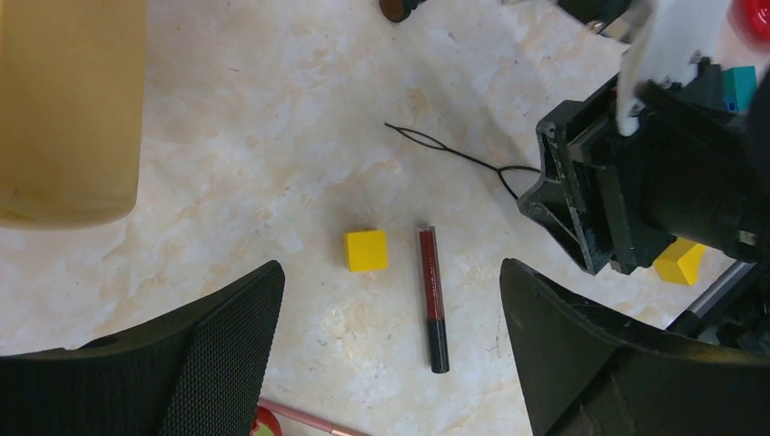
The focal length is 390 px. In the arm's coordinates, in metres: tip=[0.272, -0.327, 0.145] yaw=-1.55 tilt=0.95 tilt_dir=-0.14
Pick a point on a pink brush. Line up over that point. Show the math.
Pink brush: at (301, 417)
Where the gripper would land: (354, 258)
Offset right in the image ≈ -0.032 m
Offset up in the image ≈ -0.107 m
Image right, in the arm's axes = (cos(yaw), sin(yaw)) = (cos(-1.55), sin(-1.55)) = (0.021, -1.000)
Image up, in the arm's axes = (-sin(yaw), cos(yaw)) = (1.000, 0.021)
Move = offset right × image right + offset up × image up = -0.032 × (0.021, -1.000) + (-0.107) × (1.000, 0.021) = (-0.108, 0.030) m
Target = tip + move = (0.272, -0.327) + (-0.108, 0.030) = (0.164, -0.297) m
Distance to move = √((-0.108)² + 0.030²) = 0.112 m
Lined up already (within 0.02 m)? 0.112 ≥ 0.02, so no
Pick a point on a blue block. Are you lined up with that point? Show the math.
Blue block: at (739, 77)
Where the gripper would land: (354, 258)
Offset right in the image ≈ 0.333 m
Offset up in the image ≈ 0.154 m
Image right, in the arm's axes = (cos(yaw), sin(yaw)) = (cos(-1.55), sin(-1.55)) = (0.021, -1.000)
Image up, in the arm's axes = (-sin(yaw), cos(yaw)) = (1.000, 0.021)
Move = offset right × image right + offset up × image up = 0.333 × (0.021, -1.000) + 0.154 × (1.000, 0.021) = (0.161, -0.330) m
Target = tip + move = (0.272, -0.327) + (0.161, -0.330) = (0.433, -0.657) m
Distance to move = √(0.161² + (-0.330)²) = 0.367 m
Lined up (within 0.02 m)? 0.367 ≥ 0.02, so no
